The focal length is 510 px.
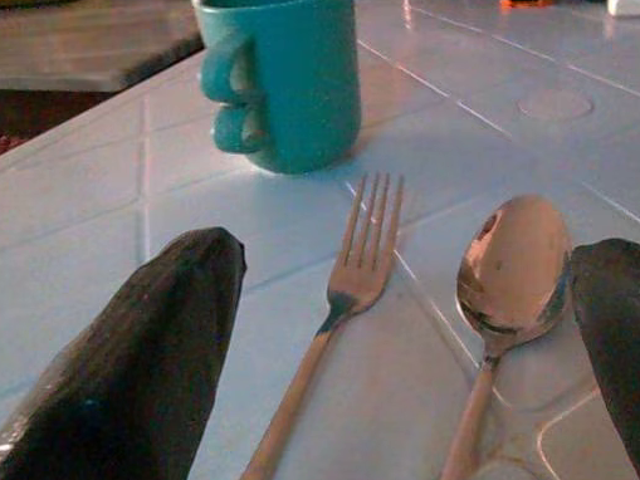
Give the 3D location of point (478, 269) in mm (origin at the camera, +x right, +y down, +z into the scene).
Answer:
(52, 10, 164)

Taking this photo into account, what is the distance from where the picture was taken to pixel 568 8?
48.9 cm

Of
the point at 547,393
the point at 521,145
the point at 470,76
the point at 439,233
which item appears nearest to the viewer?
the point at 547,393

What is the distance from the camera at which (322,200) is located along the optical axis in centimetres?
24.7

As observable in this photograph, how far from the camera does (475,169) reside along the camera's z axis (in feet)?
0.83

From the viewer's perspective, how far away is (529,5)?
1.698 ft

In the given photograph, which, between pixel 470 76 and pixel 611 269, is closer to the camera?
pixel 611 269

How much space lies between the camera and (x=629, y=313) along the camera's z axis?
0.255 feet

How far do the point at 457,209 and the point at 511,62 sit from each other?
0.716ft

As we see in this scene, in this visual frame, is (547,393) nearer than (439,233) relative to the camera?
Yes

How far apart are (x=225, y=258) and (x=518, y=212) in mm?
116

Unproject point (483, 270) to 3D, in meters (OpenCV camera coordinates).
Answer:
(0.053, 0.010, 0.163)

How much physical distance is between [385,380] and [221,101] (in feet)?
0.46

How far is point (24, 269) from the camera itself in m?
0.23

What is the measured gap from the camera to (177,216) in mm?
253

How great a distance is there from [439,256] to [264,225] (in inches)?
3.25

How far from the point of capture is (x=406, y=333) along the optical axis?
16.5 centimetres

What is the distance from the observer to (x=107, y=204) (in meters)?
0.27

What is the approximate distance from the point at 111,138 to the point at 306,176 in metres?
0.17

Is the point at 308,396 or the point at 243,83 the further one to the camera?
the point at 243,83

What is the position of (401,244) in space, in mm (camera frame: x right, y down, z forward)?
(34, 2, 206)

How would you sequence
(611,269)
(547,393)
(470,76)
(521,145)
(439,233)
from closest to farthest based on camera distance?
1. (611,269)
2. (547,393)
3. (439,233)
4. (521,145)
5. (470,76)

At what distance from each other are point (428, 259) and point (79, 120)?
324mm
